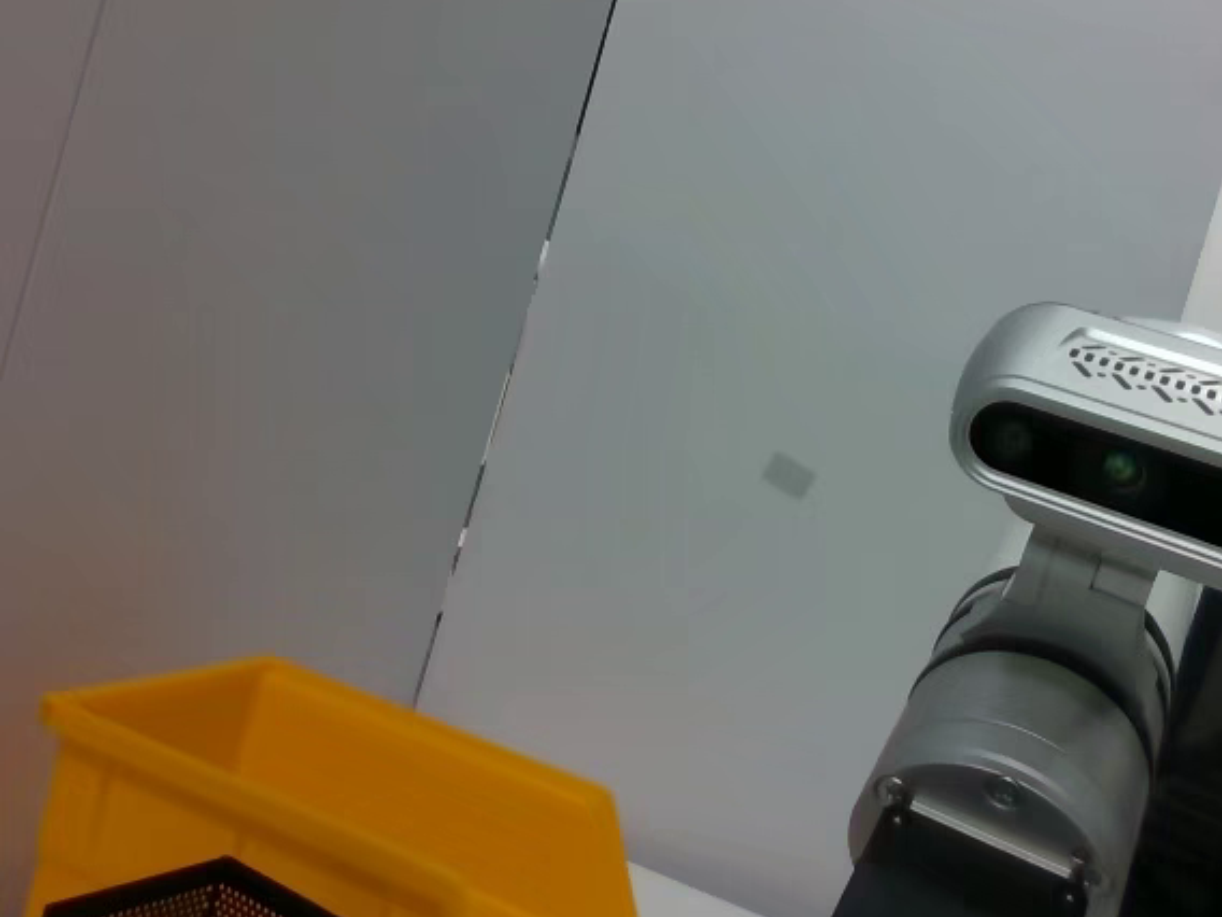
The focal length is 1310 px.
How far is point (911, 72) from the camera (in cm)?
83.1
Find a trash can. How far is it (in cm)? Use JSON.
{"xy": [325, 763], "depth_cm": 59.7}
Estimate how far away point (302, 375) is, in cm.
66.2
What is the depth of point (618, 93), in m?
0.865
